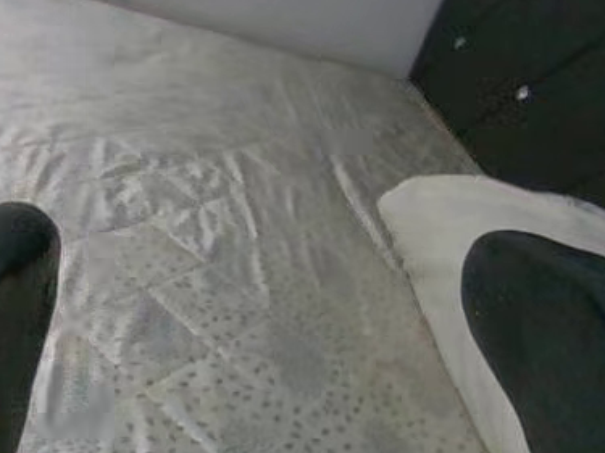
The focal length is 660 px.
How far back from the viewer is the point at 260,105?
3.893 ft

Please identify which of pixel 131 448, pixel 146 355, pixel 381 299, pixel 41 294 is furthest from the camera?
pixel 381 299

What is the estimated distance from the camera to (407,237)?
887 millimetres

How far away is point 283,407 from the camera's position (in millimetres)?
620

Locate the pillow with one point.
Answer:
[458, 241]

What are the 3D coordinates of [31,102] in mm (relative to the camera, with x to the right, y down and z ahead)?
(-392, -179, 906)

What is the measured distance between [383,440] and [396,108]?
905mm

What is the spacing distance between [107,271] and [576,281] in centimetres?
63.9

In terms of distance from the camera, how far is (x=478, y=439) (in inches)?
27.35

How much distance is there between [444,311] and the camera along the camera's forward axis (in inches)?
30.88

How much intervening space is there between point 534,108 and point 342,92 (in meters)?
0.382

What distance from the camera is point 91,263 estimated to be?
2.225ft

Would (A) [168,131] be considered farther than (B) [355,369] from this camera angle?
Yes

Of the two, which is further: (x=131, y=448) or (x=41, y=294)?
(x=131, y=448)

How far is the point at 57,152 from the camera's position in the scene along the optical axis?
82.5cm

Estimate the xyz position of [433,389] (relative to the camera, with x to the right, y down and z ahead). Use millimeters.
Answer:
(138, 174, 730)

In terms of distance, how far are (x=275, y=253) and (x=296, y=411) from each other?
0.809 ft

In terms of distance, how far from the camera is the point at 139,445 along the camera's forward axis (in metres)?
0.524
